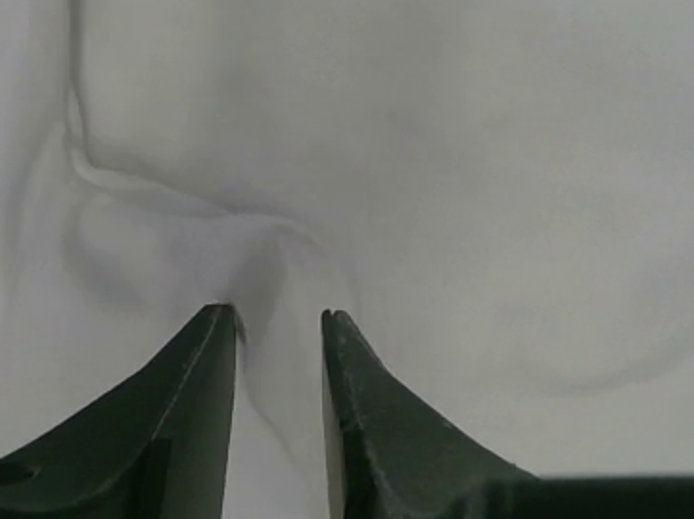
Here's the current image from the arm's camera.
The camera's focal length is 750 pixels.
estimated depth of the white cloth at pixel <459, 22> = 6.6 inches
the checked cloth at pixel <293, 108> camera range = not in this picture
